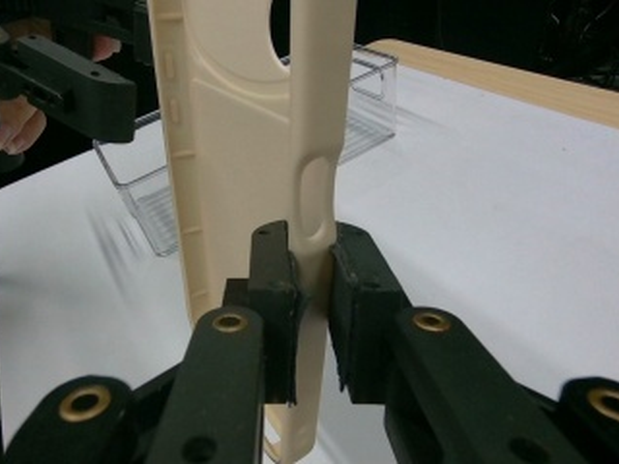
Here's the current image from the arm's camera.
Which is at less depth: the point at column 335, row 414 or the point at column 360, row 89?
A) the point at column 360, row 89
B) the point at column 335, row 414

B

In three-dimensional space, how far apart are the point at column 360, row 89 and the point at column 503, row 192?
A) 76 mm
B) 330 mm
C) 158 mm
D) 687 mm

C

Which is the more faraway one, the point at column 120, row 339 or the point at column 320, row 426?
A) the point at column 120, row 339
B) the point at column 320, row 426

A

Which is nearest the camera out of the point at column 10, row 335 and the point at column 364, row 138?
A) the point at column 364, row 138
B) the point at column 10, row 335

B

